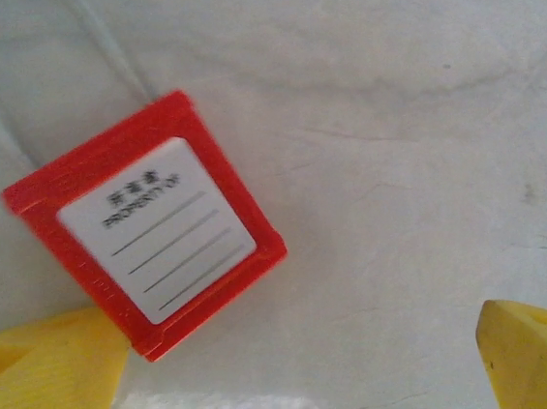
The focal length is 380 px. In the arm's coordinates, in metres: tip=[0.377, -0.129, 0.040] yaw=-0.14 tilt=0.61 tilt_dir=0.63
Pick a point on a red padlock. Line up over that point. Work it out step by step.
Red padlock: at (140, 225)
Where the gripper would land: (273, 297)
Error right in the image ≈ -0.035 m
Error up in the image ≈ 0.026 m
Image right, in the arm's axes = (cos(yaw), sin(yaw)) = (cos(-0.14), sin(-0.14)) = (0.990, -0.140)
Image up, in the arm's axes = (-sin(yaw), cos(yaw)) = (0.140, 0.990)
Move = error right × image right + error up × image up = -0.035 × (0.990, -0.140) + 0.026 × (0.140, 0.990) = (-0.031, 0.031) m
Target = tip + move = (0.377, -0.129) + (-0.031, 0.031) = (0.346, -0.098) m
Distance to move = √((-0.031)² + 0.031²) = 0.044 m
Lined up to begin with (within 0.02 m)? 0.044 ≥ 0.02, so no
